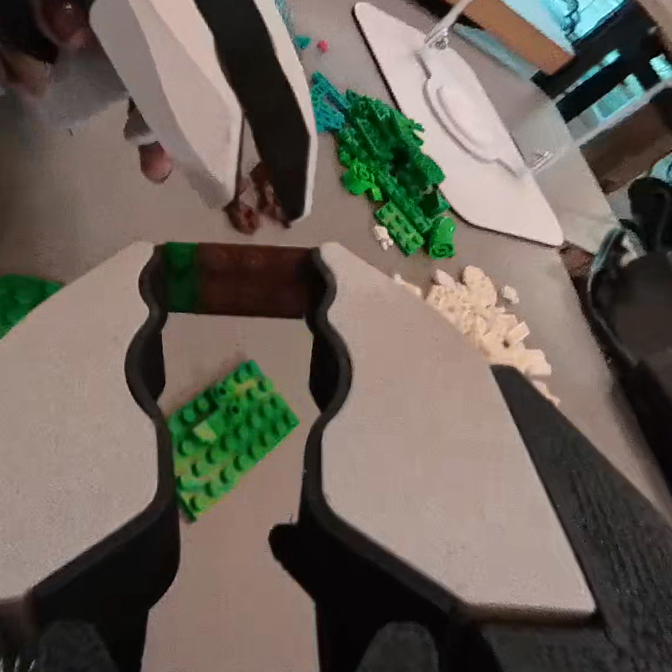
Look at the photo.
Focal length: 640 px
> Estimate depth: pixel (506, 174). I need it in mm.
544 mm
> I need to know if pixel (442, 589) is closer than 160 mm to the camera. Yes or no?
yes
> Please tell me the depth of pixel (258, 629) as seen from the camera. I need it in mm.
206 mm
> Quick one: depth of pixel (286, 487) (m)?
0.240 m
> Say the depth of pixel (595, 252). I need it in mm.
611 mm
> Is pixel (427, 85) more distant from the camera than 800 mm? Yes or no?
no
